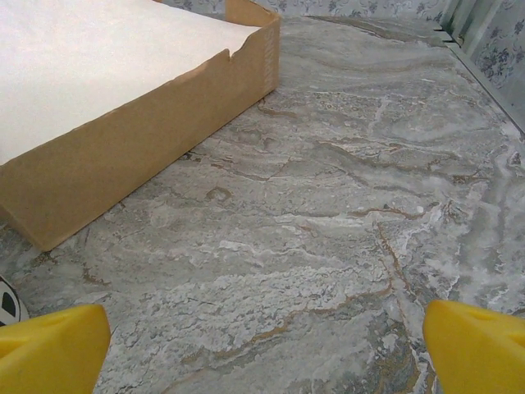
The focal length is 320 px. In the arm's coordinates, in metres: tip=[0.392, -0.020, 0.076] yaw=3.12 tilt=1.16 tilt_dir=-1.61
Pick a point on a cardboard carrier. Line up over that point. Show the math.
Cardboard carrier: at (57, 186)
Going straight down, the gripper lands at: (261, 369)
Gap right in the picture ≈ -0.098 m
Gap up in the picture ≈ 0.069 m
Picture right, in the arm's axes = (cos(yaw), sin(yaw)) = (cos(3.12), sin(3.12)) = (-1.000, 0.022)
Picture up, in the arm's axes = (-sin(yaw), cos(yaw)) = (-0.022, -1.000)
Move = gap right × picture right + gap up × picture up = -0.098 × (-1.000, 0.022) + 0.069 × (-0.022, -1.000) = (0.096, -0.071) m
New position = tip + move = (0.392, -0.020) + (0.096, -0.071) = (0.488, -0.091) m
Distance to move = √(0.096² + (-0.071)²) = 0.119 m
Lined up before moving (within 0.02 m)? 0.119 ≥ 0.02, so no
